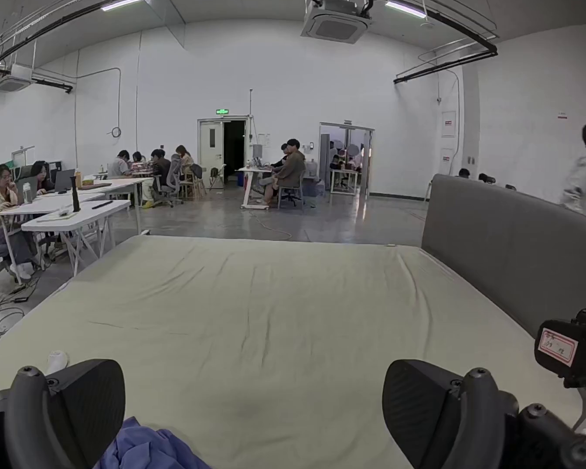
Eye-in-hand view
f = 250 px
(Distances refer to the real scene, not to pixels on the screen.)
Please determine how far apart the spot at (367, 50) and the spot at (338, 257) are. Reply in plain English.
Between the spot at (367, 50) and the spot at (338, 257), the distance is 25.5 ft.
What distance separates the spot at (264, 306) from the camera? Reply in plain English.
The spot at (264, 306) has a depth from the camera of 2.8 ft.
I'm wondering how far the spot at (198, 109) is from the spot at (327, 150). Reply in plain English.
The estimated distance from the spot at (198, 109) to the spot at (327, 150) is 12.9 ft.
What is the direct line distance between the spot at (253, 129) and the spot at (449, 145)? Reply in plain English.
As the crow flies, the spot at (253, 129) to the spot at (449, 145) is 19.9 ft.
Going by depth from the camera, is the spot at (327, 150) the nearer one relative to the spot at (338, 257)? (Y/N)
N.
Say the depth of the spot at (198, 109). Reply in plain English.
From the lens, the spot at (198, 109) is about 20.3 ft away.
